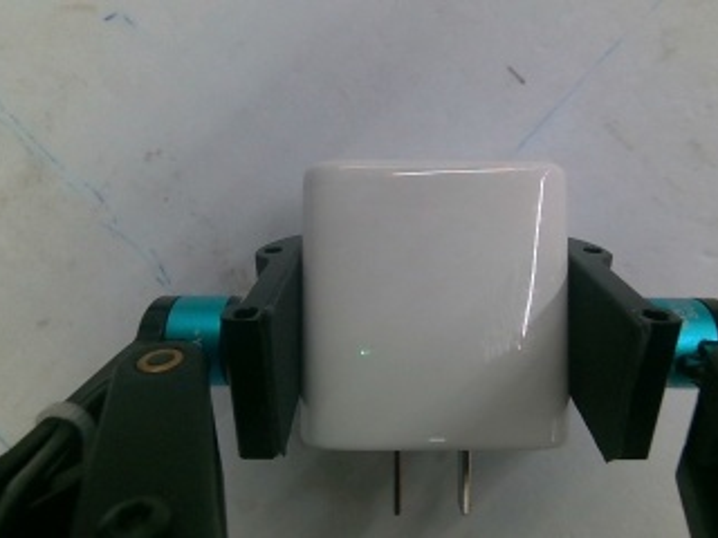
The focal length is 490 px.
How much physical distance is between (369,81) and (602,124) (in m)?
0.055

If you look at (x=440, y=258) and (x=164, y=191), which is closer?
(x=440, y=258)

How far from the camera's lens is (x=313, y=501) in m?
0.109

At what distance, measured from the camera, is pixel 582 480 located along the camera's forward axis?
0.343ft

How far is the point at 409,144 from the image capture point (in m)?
0.112

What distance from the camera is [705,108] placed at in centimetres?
10.8

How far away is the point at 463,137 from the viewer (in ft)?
0.366

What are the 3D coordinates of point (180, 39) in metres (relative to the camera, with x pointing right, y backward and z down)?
(-0.042, -0.118, -0.055)

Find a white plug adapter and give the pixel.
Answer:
(431, 303)

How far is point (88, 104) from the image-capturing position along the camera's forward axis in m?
0.119

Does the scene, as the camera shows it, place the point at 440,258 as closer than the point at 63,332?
Yes

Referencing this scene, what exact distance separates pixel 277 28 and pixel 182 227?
0.052 metres

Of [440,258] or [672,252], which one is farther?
[672,252]

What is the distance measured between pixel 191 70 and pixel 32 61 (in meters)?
0.039

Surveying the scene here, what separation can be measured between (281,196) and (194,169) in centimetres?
2.2

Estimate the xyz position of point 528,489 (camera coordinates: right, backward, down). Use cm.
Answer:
(3.8, -10.5, 4.9)

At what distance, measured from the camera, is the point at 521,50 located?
0.112m

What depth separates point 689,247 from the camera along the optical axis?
10.6 cm
